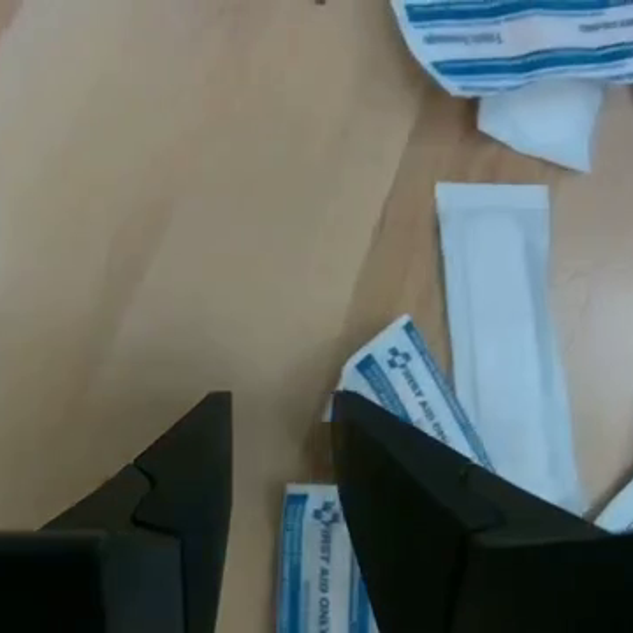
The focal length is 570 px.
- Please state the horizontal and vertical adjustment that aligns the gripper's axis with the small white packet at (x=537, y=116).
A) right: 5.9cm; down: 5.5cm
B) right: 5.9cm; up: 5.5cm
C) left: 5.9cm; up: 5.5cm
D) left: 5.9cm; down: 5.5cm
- B) right: 5.9cm; up: 5.5cm
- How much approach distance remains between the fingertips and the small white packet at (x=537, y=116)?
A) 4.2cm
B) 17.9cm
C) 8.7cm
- A) 4.2cm
